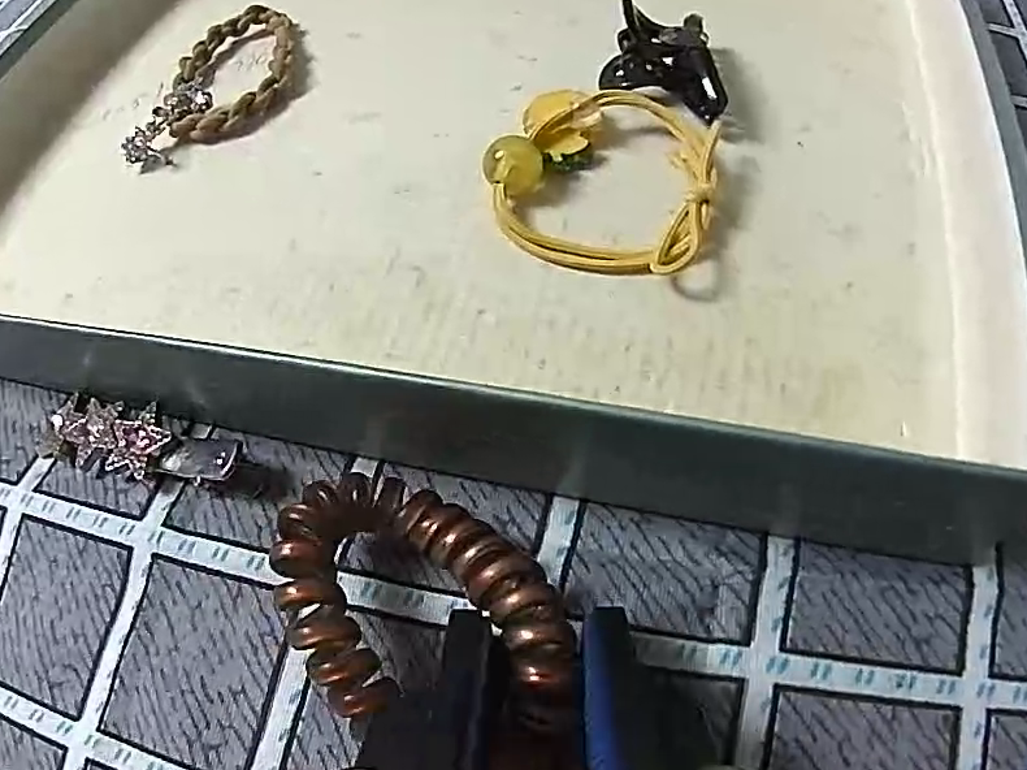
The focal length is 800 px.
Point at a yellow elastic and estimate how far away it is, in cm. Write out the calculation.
Pixel: (562, 120)
Endpoints: (486, 178), (717, 184)
Apparent span = sqrt((717 - 486)^2 + (184 - 178)^2) = 231 px
True span ≈ 5.1 cm
Depth = focal length * true span / apparent span = 800 * 5.1 / 231 = 17.7 cm
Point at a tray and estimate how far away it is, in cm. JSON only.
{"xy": [850, 377], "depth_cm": 15.0}
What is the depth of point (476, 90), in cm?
20.3
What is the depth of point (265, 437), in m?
0.157
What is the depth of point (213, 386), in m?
0.138
